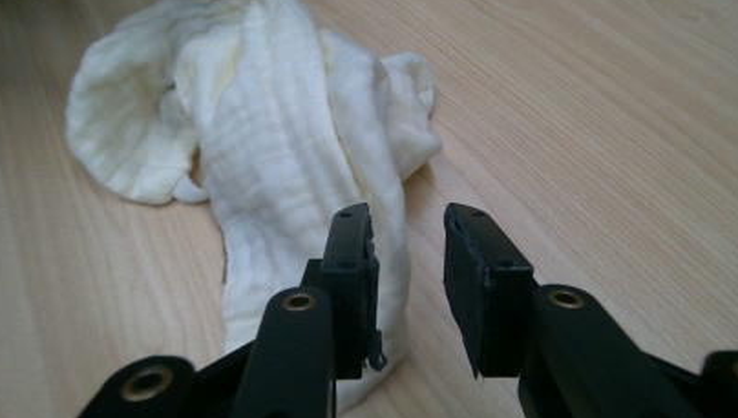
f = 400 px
I'd like the distance from the camera to the point at (8,121). A rough figure will do. Say it as you would aloud. -> one hundred ninety-four millimetres
what depth is the point at (190,79) at
A rough figure will do. Say it as you would aloud. -> one hundred fifty-three millimetres
Are the camera and the point at (134,263) more than 300 millimetres apart? -> no
Quick check: how far is the point at (640,99) from the point at (181,280)? A rough figure will do. Say it as you would aloud. -> two hundred seventeen millimetres
